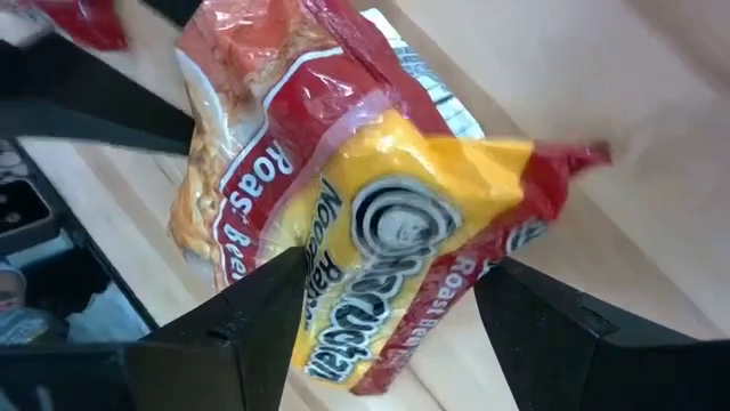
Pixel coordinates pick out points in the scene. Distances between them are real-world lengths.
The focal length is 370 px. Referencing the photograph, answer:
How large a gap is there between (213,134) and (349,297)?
0.06 m

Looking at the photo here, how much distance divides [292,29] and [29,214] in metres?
0.30

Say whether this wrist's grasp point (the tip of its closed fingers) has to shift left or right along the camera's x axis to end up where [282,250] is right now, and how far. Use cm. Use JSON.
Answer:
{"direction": "left", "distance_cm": 3.4}

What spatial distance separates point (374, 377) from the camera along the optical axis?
11.8cm

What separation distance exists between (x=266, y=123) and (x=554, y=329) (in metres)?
0.08

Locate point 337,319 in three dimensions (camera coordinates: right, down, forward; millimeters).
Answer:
(-8, 31, 103)

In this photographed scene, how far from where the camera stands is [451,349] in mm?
132

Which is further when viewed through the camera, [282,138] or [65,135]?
[65,135]

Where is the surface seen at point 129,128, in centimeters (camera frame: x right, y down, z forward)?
(-7.7, -2.5, 12.2)

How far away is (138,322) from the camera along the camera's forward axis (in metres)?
0.29

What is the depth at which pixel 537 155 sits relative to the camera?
0.07 m

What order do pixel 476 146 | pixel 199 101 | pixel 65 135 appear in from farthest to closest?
pixel 65 135 > pixel 199 101 > pixel 476 146

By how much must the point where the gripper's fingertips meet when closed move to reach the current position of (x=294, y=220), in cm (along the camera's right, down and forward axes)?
(-2.9, -1.4, -0.8)

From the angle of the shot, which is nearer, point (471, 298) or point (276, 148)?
point (276, 148)

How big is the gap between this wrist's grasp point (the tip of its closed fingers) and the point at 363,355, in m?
0.03

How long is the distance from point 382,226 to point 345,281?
0.84 inches

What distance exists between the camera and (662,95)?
0.08 m

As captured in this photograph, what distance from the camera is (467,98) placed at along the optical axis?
3.87 inches

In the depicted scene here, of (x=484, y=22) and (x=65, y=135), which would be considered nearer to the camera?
(x=484, y=22)

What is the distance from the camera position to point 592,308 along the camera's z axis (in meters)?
0.07

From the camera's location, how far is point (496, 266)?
0.09 meters

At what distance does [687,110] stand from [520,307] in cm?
5.3

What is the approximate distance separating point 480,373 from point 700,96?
3.96 inches

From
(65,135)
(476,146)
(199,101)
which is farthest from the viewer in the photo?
(65,135)

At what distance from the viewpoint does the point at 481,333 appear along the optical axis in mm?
122

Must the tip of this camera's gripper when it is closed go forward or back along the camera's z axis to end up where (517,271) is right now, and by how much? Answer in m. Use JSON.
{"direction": "back", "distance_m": 0.020}

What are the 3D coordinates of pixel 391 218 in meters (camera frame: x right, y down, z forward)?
(0.006, 0.003, 0.078)
